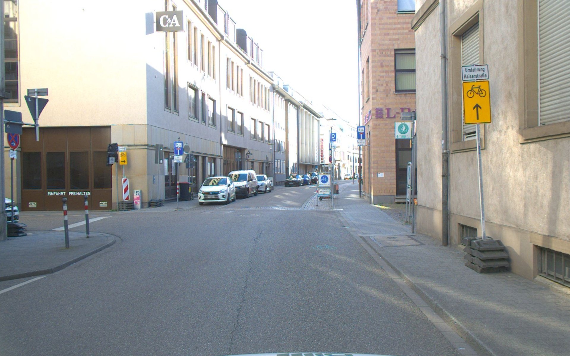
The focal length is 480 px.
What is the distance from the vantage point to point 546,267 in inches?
247

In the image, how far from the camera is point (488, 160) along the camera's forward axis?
7.84m

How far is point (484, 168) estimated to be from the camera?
7995mm

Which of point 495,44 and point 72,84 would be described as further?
point 72,84

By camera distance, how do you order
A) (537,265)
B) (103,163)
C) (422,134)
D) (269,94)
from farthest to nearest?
(269,94) > (103,163) > (422,134) > (537,265)

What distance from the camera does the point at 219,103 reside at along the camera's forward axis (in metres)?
38.8

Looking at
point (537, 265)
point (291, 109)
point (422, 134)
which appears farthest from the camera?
point (291, 109)

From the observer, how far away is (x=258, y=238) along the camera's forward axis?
38.3 ft

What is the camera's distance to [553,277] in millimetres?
6113

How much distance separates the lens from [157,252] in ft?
32.3

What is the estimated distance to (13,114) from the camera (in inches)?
515

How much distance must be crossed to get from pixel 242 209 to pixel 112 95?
8799 mm

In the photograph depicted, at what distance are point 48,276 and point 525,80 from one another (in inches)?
315

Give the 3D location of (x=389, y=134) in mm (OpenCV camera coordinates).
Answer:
(4912, -1921, 23644)

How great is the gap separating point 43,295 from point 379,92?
772 inches

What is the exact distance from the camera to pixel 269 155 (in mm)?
56518

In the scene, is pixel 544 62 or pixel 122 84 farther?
pixel 122 84

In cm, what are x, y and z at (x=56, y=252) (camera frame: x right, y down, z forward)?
(-480, 151, 990)

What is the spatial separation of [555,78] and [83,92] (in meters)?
22.8

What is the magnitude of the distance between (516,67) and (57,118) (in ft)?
75.0

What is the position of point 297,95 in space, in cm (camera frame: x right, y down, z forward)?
(132, -1228, 7789)

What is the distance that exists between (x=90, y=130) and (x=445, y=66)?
785 inches

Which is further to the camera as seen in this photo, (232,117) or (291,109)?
(291,109)
